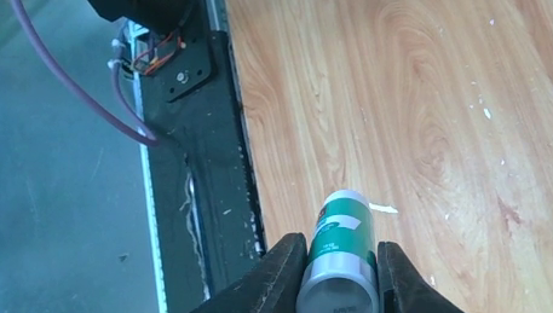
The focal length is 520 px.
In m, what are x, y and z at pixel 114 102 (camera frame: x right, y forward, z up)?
(-0.180, 0.634, 0.061)

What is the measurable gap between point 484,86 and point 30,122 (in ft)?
1.971

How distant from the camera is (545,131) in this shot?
0.326 m

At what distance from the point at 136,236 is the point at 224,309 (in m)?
0.484

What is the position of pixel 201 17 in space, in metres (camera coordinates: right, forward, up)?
(-0.073, 0.561, 0.142)

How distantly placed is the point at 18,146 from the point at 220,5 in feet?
1.187

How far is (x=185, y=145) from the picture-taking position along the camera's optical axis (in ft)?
1.771

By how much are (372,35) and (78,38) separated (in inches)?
17.15

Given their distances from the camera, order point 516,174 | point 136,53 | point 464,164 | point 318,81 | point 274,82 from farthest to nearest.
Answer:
point 136,53 > point 274,82 > point 318,81 > point 464,164 > point 516,174

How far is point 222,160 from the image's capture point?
1.660ft

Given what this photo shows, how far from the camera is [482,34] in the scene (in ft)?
1.217

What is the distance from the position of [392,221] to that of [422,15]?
0.547ft

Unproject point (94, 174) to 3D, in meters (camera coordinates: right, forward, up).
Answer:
(-0.200, 0.626, -0.022)

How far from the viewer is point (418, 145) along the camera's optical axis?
38.3cm

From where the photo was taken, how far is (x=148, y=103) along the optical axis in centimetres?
59.4

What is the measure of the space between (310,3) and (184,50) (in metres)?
0.152

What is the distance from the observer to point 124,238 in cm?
56.8

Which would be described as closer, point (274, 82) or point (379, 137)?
point (379, 137)

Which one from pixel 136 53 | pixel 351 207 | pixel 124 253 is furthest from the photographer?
pixel 136 53

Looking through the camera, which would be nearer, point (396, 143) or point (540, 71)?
point (540, 71)

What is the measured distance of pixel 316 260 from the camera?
124mm

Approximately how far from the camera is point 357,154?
41.6cm

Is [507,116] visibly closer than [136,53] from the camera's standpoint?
Yes
